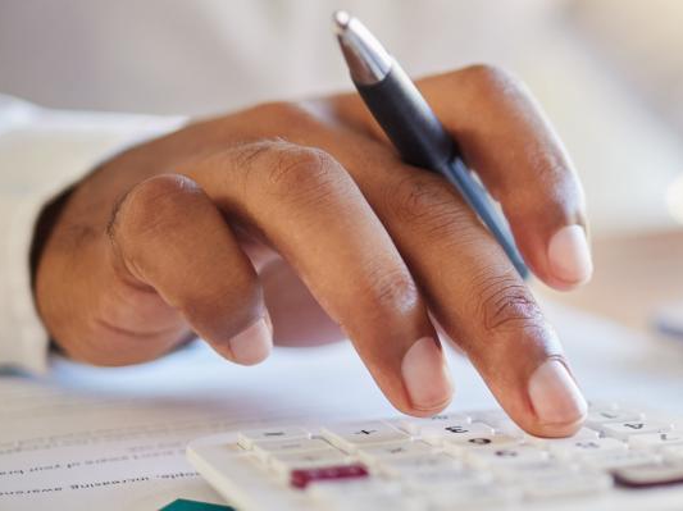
- camera range to the black pen (centimeters): 46.6
- viewer distance to the spot at pixel (485, 288) (centimeters): 43.3
- camera depth of the spot at pixel (390, 306) (centimeters): 41.8
- the spot at pixel (546, 411) depth estimate (centimeters): 40.4
